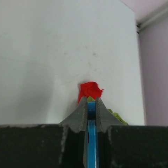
depth of the red paper scrap at [90, 90]	10.3 inches
distance from camera to the surface at [60, 82]	9.5 inches
sensor-to-surface at [156, 33] distance	18.0 inches
depth at the surface at [64, 65]	10.1 inches
estimated 3D distance, the surface at [124, 8] to the red paper scrap at [90, 90]	12.9 inches
depth offset the surface at [141, 24] relative to the surface at [164, 109]	4.6 inches
